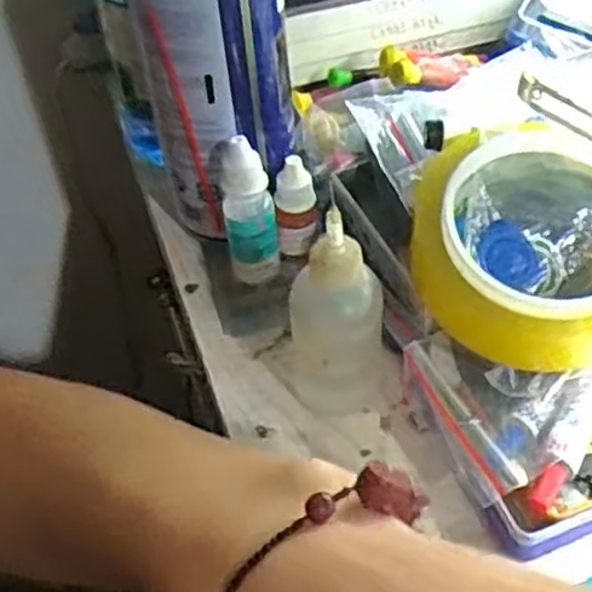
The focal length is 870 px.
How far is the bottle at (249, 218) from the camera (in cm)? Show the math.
Opposite edges: (237, 134), (258, 284)
Real size ~ 6.8 cm
Size in pixels = sqrt((258 - 237)**2 + (284 - 134)**2) = 151 px
Depth = focal length * real size / size in pixels = 870 * 6.8 / 151 = 39.2 cm
